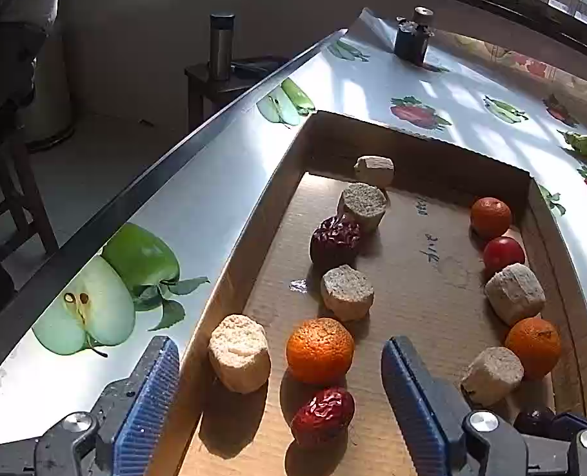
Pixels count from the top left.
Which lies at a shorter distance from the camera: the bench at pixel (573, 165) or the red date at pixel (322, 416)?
red date
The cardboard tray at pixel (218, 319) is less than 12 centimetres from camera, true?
no
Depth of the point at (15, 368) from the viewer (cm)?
14.3
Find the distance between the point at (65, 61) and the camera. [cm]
162.9
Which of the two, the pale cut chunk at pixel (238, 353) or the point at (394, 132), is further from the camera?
point at (394, 132)
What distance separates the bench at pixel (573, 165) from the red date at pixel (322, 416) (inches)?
19.1
